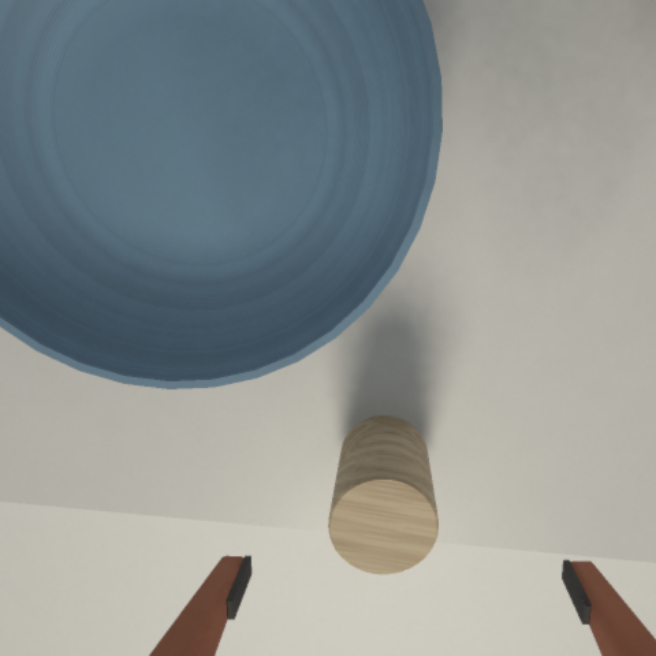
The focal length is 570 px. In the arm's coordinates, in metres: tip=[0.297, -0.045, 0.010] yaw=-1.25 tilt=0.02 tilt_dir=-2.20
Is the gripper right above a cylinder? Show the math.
Cylinder: at (383, 498)
Where the gripper would land: (403, 501)
Error right in the picture: about -0.007 m
Error up in the picture: about 0.001 m
Picture right, in the arm's axes = (cos(yaw), sin(yaw)) = (cos(-1.25), sin(-1.25)) = (0.315, -0.949)
Picture up, in the arm's axes = (-sin(yaw), cos(yaw)) = (0.949, 0.315)
Move = error right * picture right + error up * picture up = -0.007 * (0.315, -0.949) + 0.001 * (0.949, 0.315) = (-0.001, 0.007) m
Goal = tip + move = (0.297, -0.045) + (-0.001, 0.007) = (0.296, -0.038) m
Length of the move = sqrt((-0.001)^2 + 0.007^2) = 0.007 m
Lined up (within 0.02 m)? 0.007 < 0.02, so yes
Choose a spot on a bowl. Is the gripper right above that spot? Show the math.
Bowl: at (187, 175)
Where the gripper would land: (403, 501)
Error right in the picture: about -0.082 m
Error up in the picture: about 0.106 m
Picture right, in the arm's axes = (cos(yaw), sin(yaw)) = (cos(-1.25), sin(-1.25)) = (0.315, -0.949)
Picture up, in the arm's axes = (-sin(yaw), cos(yaw)) = (0.949, 0.315)
Move = error right * picture right + error up * picture up = -0.082 * (0.315, -0.949) + 0.106 * (0.949, 0.315) = (0.075, 0.111) m
Goal = tip + move = (0.297, -0.045) + (0.075, 0.111) = (0.372, 0.066) m
Length of the move = sqrt(0.075^2 + 0.111^2) = 0.134 m
Lined up (within 0.02 m)? 0.134 >= 0.02, so no
